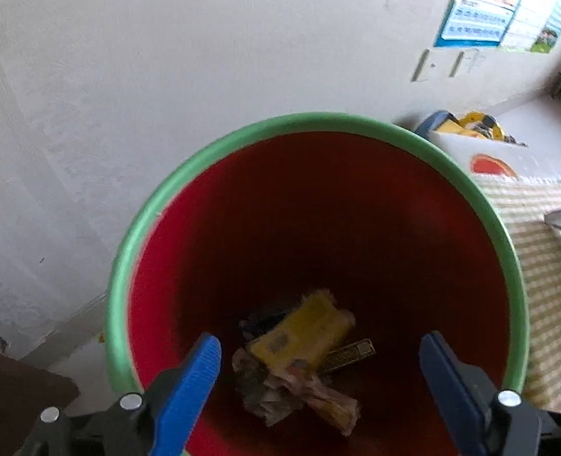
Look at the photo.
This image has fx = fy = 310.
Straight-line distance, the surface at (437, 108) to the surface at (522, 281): 31in.
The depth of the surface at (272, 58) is 15in.
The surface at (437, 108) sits 30in from the camera.
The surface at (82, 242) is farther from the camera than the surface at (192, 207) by 8in.
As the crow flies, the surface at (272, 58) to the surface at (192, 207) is 11in.
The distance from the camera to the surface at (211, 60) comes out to 13in.
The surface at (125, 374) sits 5in from the camera.
